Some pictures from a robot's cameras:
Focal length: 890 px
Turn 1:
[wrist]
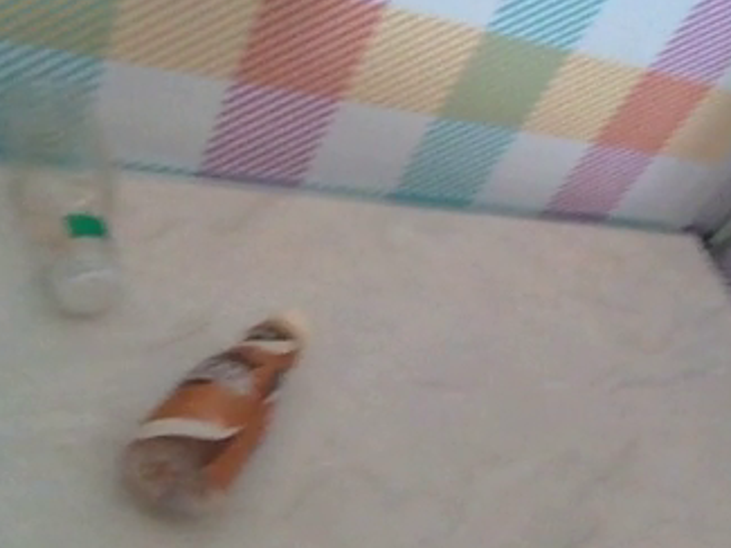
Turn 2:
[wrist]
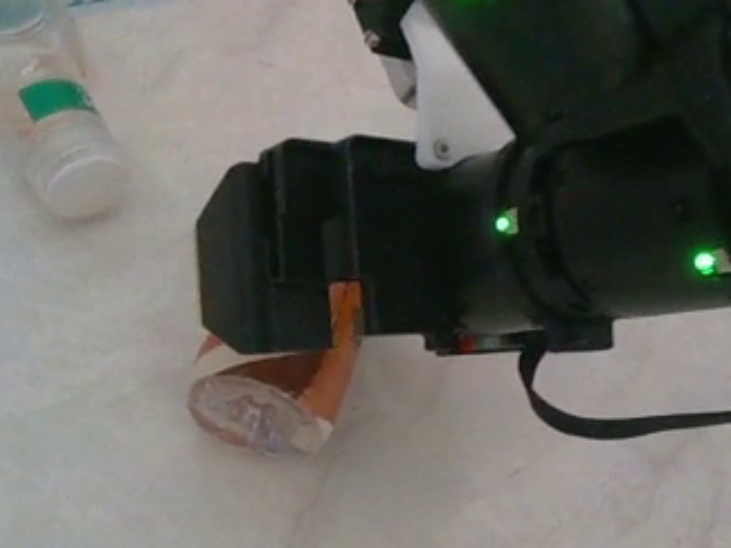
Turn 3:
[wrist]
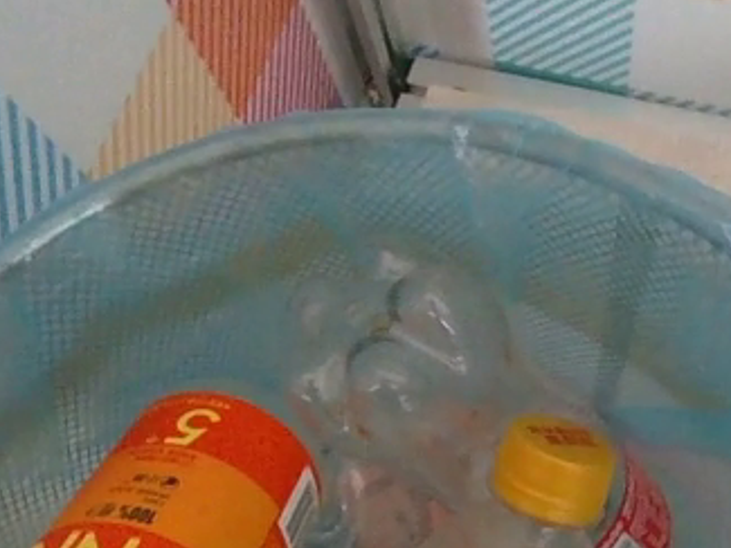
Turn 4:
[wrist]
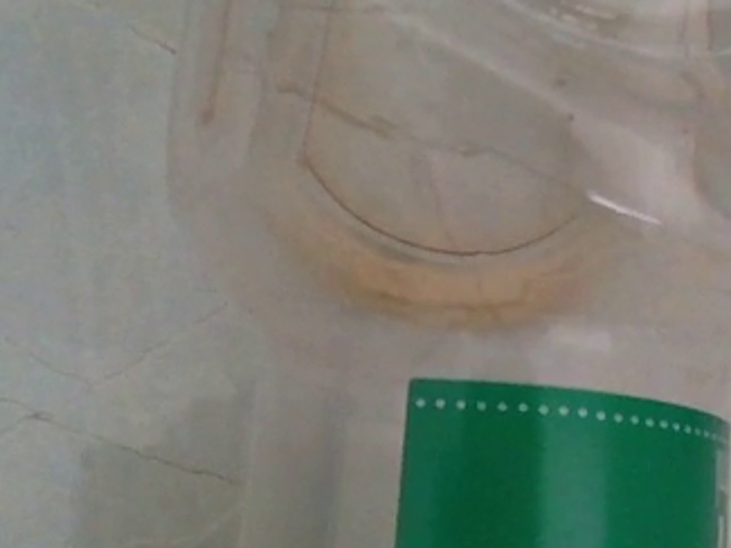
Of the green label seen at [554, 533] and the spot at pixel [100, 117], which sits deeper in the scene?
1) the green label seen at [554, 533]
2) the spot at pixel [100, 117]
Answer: 2
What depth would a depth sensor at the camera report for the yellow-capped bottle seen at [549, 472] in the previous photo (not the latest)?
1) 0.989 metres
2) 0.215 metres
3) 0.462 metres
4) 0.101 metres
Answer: 2
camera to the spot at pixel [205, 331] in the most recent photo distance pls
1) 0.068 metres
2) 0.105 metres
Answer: 2
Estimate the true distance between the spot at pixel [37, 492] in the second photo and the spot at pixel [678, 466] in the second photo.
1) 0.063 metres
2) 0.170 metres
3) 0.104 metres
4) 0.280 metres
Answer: 4
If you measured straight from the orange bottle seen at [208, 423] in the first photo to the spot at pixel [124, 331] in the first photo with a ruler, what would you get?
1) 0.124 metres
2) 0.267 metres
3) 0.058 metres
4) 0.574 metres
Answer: 1
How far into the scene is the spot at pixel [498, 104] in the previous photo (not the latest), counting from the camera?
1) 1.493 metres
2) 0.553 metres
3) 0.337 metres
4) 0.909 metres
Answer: 2
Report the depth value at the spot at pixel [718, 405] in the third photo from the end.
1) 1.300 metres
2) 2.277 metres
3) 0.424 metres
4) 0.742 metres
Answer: 3
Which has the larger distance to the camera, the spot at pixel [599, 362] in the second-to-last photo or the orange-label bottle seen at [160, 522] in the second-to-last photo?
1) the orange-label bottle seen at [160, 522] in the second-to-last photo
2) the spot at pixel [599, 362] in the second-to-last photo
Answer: 2
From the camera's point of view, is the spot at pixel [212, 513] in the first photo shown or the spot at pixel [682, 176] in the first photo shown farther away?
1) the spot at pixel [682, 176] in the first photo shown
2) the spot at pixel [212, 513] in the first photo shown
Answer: 1
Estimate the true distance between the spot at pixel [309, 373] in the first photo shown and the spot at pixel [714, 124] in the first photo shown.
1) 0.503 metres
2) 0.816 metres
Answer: 1
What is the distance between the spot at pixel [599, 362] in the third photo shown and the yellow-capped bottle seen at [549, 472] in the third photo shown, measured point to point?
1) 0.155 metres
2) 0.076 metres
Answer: 2
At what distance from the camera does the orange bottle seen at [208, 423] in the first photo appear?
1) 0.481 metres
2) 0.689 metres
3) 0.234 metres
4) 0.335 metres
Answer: 1
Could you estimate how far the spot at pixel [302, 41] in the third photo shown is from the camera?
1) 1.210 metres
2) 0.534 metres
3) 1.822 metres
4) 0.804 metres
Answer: 2
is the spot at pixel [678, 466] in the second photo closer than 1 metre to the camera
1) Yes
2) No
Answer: 1
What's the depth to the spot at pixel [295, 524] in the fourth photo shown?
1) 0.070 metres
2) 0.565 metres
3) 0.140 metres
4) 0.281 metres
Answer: 1
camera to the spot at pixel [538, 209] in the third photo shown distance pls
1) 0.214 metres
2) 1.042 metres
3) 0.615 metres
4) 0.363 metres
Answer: 1
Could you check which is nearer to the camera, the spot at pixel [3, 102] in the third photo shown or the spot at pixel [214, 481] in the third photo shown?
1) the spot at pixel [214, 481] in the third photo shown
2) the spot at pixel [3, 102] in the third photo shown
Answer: 1
